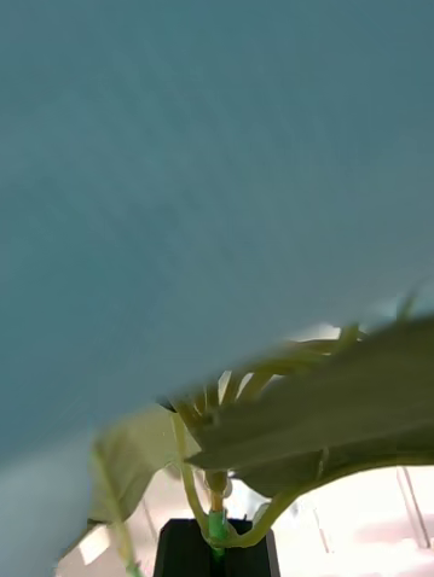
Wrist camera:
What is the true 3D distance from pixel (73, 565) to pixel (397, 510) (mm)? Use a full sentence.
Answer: The direct distance between pixel (73, 565) and pixel (397, 510) works out to 187 mm.
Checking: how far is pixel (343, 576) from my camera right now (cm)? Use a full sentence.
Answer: Looking through the camera, pixel (343, 576) is about 24.1 cm away.
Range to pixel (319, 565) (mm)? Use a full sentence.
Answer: The z-distance from the camera to pixel (319, 565) is 247 mm.
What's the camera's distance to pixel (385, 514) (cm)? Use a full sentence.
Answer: Pixel (385, 514) appears at a camera distance of 22.9 cm.
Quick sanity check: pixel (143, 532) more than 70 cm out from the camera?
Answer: no
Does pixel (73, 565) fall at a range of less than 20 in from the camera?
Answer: yes
